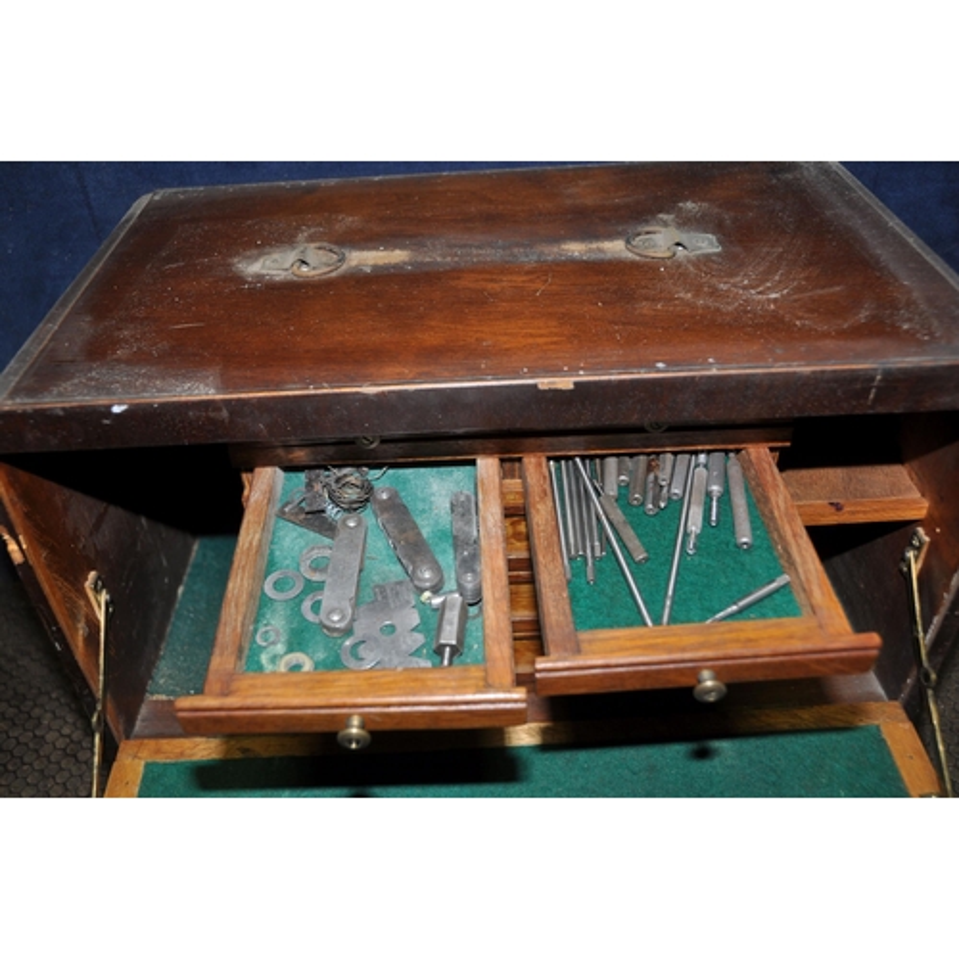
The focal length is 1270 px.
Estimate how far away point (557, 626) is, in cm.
59.3
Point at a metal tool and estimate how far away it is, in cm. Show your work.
Pixel: (614, 543)
Edges: (576, 457), (649, 624)
Size in pixels = √((649 − 576)² + (624 − 457)²) = 182 px
Actual size ≈ 9.4 cm
Depth = focal length × actual size / size in pixels = 1270 × 9.4 / 182 = 65.6 cm
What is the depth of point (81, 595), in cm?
71.7
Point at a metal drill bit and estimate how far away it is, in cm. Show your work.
Pixel: (678, 547)
Edges: (664, 624), (691, 457)
Size in pixels = √((691 − 664)² + (624 − 457)²) = 169 px
Actual size ≈ 8.7 cm
Depth = focal length × actual size / size in pixels = 1270 × 8.7 / 169 = 65.4 cm
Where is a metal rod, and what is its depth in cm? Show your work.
Pixel: (927, 672)
Edges: (908, 551), (950, 798)
Size in pixels = √((950 − 908)² + (798 − 551)²) = 251 px
Actual size ≈ 14.2 cm
Depth = focal length × actual size / size in pixels = 1270 × 14.2 / 251 = 71.8 cm
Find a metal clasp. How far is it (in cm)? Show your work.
Pixel: (304, 261)
Edges: (256, 265), (346, 257)
Size in pixels = √((346 − 256)² + (265 − 257)²) = 90 px
Actual size ≈ 5.1 cm
Depth = focal length × actual size / size in pixels = 1270 × 5.1 / 90 = 72.0 cm
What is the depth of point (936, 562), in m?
0.73
